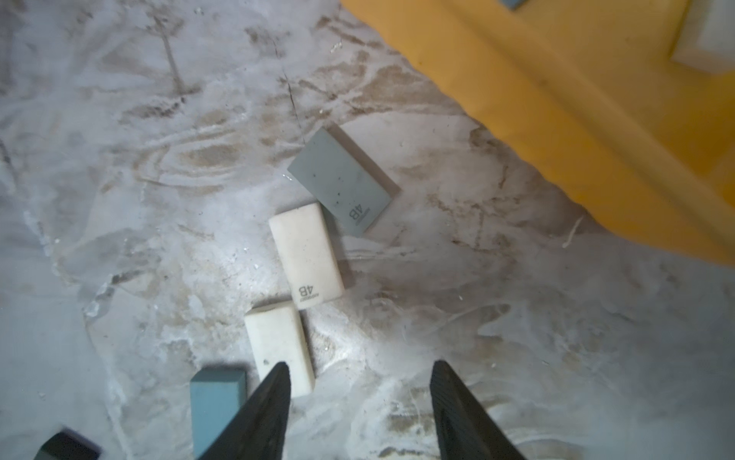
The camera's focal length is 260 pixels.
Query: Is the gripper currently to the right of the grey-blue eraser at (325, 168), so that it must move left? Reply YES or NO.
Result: YES
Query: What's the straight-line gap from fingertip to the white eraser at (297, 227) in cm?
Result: 6.4
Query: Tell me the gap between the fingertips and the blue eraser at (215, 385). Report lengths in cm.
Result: 8.4
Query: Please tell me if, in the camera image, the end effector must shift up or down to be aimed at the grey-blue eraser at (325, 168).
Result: up
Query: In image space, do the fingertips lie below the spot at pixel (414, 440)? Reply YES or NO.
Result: NO
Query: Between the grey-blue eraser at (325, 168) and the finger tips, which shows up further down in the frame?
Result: the finger tips
